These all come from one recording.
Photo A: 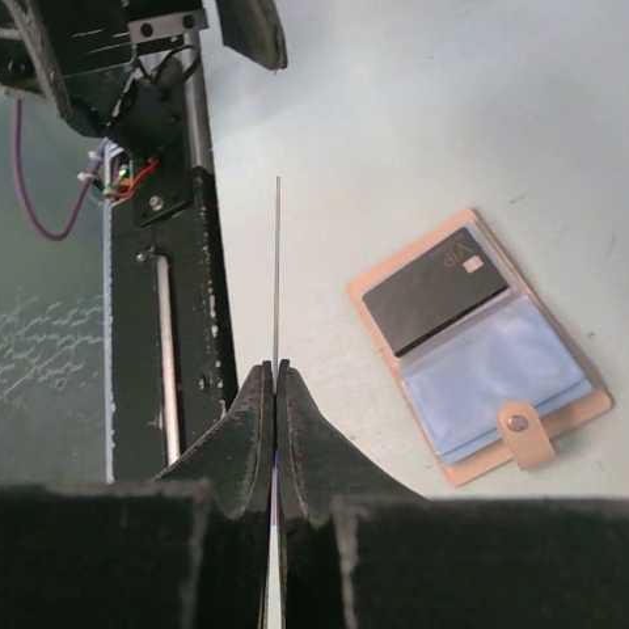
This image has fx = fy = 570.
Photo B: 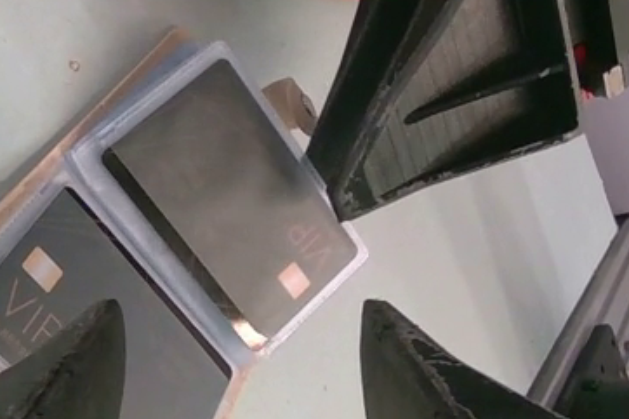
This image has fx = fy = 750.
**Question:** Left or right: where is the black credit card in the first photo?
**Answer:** right

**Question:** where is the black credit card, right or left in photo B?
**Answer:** left

